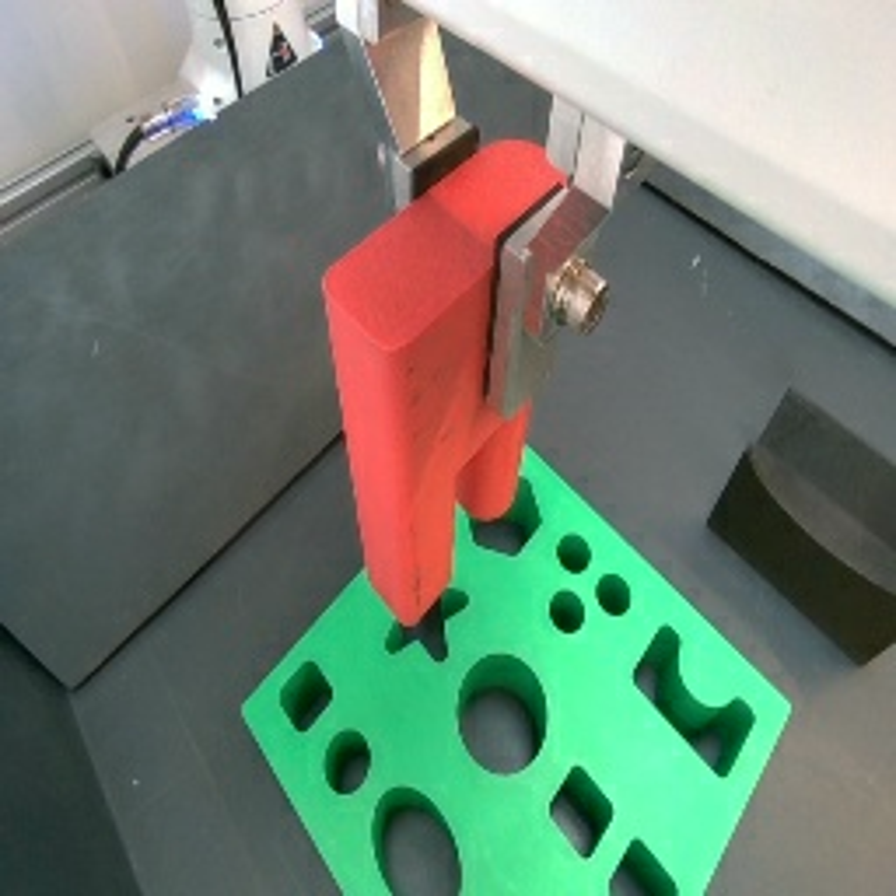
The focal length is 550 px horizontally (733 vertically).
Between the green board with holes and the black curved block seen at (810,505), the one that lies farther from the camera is the black curved block.
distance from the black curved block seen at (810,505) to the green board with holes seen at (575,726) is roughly 21.4 centimetres
